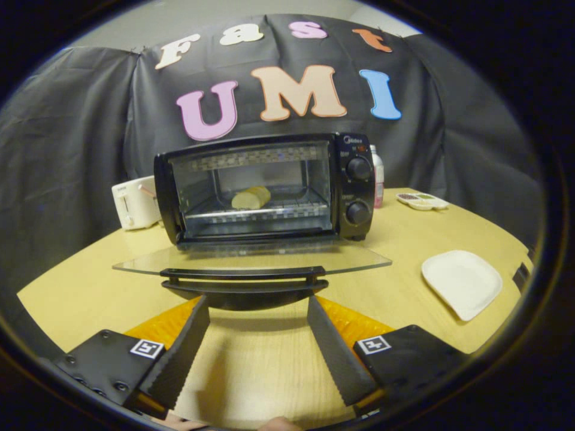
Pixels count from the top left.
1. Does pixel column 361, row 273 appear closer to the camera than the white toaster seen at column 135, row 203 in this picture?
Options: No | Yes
Yes
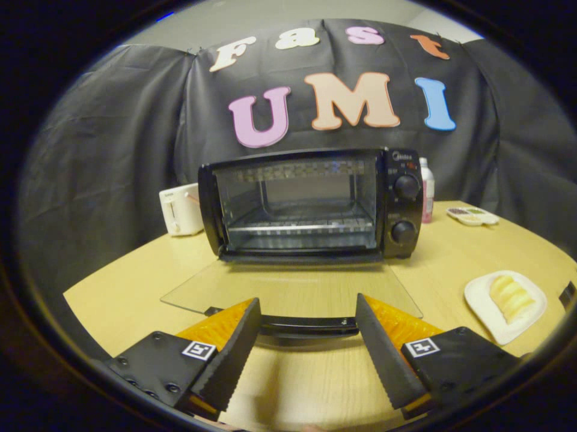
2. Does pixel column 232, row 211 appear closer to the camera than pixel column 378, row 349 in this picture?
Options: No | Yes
No
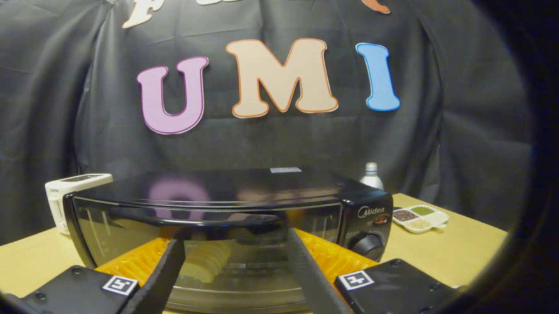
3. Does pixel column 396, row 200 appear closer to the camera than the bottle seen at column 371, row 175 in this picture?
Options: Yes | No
No
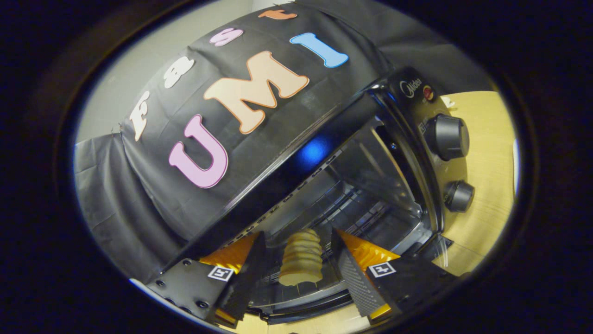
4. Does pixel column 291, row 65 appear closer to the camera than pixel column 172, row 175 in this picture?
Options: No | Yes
Yes
